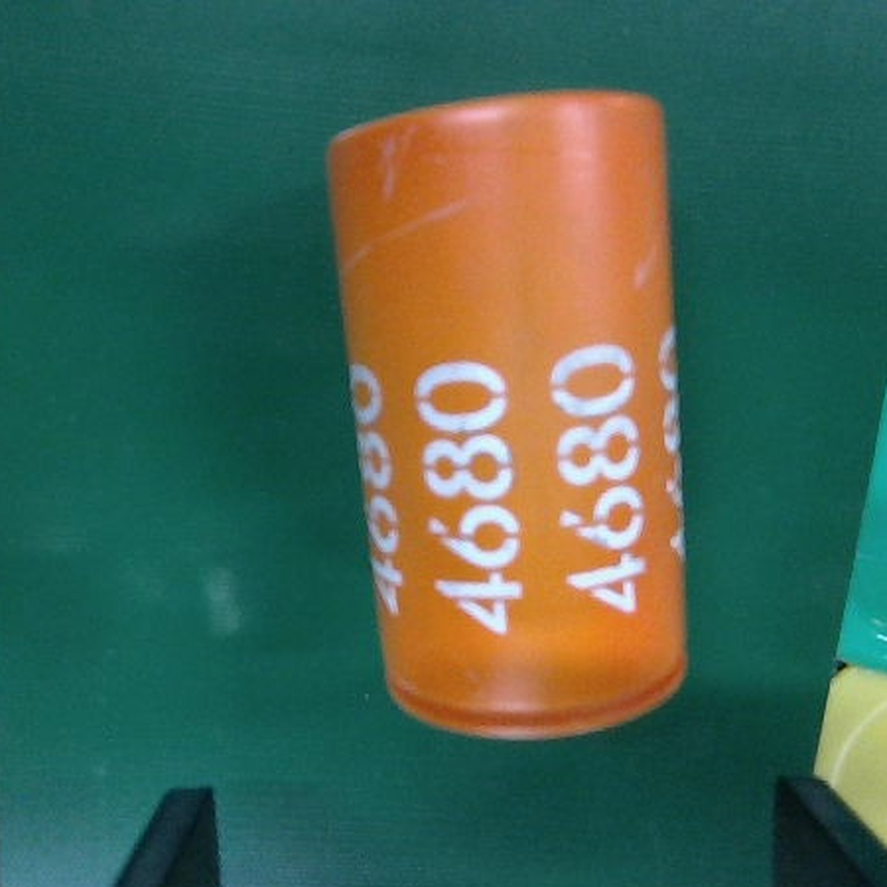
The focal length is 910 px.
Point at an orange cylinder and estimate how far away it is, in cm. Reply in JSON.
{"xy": [503, 247], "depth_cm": 11.2}
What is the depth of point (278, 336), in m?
0.149
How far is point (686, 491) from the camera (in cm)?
15.6
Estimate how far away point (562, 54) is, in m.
0.141
